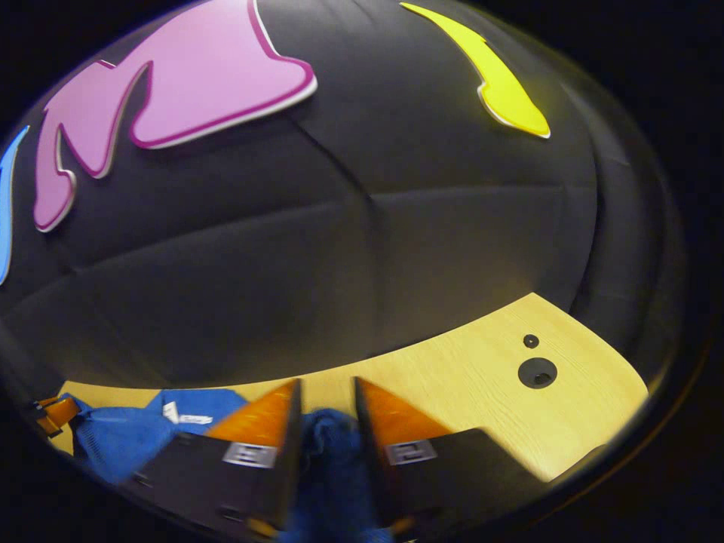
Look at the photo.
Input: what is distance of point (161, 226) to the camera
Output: 14.8 centimetres
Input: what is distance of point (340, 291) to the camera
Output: 22.9 centimetres
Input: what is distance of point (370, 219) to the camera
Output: 20.1 centimetres
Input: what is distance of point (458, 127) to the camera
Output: 17.9 centimetres
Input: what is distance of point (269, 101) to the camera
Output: 12.5 centimetres
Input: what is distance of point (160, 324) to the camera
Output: 18.8 centimetres
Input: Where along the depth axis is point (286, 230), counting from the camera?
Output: 18.5 centimetres
